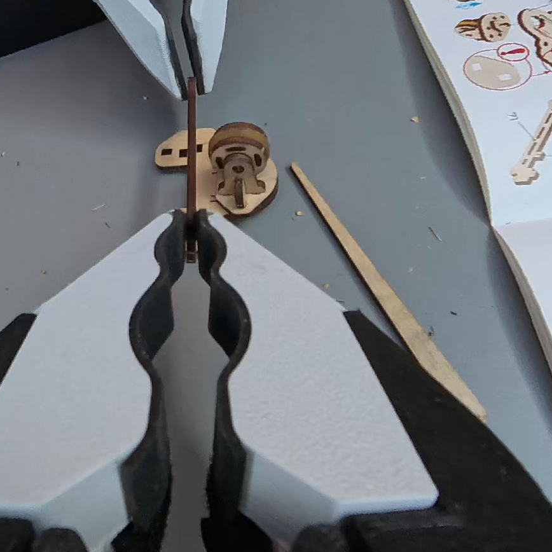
Say how far the strip at (190, 151) is from the spot at (548, 118).
(a) 3.1 cm
(b) 24.3 cm
(c) 6.1 cm
(d) 12.2 cm
d
Give the depth of the spot at (347, 31) relative to the camera.
(a) 22.6 cm
(b) 32.1 cm
a
Tell me the distance from the viewpoint to the tapered wooden stick at (379, 290).
(a) 7.9 cm
(b) 1.7 cm
(c) 17.2 cm
(d) 3.6 cm
c
I want to know how far the spot at (75, 249) is from the camera.
(a) 18.5 cm
(b) 7.3 cm
(c) 11.6 cm
(d) 4.6 cm
a
please estimate depth for the strip at (190, 151)
(a) 16.3 cm
(b) 34.9 cm
a
How far back from the lens is the spot at (361, 111)?
(a) 20.7 cm
(b) 5.0 cm
(c) 10.1 cm
(d) 42.4 cm
a
